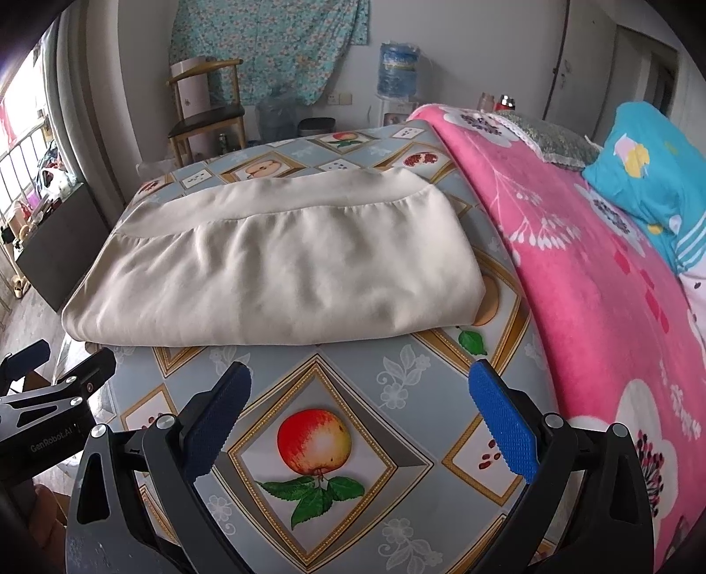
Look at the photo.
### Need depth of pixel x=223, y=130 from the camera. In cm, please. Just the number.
143.9

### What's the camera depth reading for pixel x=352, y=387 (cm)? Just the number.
20.8

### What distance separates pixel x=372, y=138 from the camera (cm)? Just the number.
54.1

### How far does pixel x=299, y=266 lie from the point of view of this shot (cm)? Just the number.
25.4

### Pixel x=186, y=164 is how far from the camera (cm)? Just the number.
124.5

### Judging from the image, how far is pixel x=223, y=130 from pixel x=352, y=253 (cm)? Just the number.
180.9

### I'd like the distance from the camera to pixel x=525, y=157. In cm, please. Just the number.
48.8

